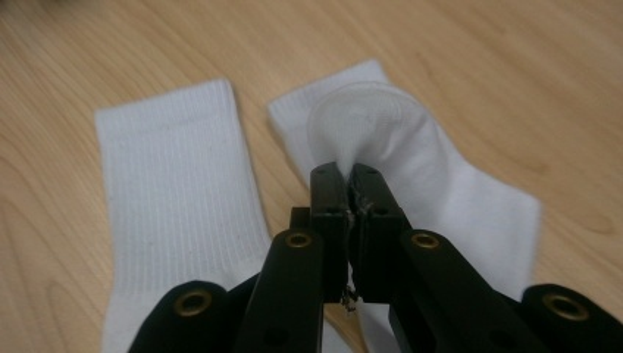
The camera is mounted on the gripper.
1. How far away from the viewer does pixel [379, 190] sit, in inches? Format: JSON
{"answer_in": 3.4}
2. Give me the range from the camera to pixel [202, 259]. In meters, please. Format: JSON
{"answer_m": 0.145}
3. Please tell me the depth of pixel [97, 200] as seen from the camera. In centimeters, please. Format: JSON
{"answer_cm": 15.5}
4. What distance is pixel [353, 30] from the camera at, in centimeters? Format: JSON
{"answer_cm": 19.8}
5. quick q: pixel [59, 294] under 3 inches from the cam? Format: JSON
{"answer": false}
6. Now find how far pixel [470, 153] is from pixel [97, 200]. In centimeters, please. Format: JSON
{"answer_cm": 19.4}
